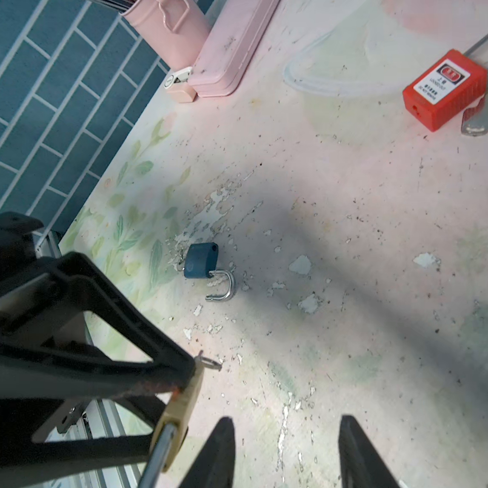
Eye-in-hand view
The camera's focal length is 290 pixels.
The camera sees the dark blue padlock at (202, 252) at a depth of 31.1 centimeters.
To bring the jaws onto the red padlock at (452, 84) vertically in the wrist view, the gripper should travel 10.6 centimeters up.
In the gripper's forward direction, the gap from the tips to the red padlock at (452, 84) measures 19.1 centimeters.
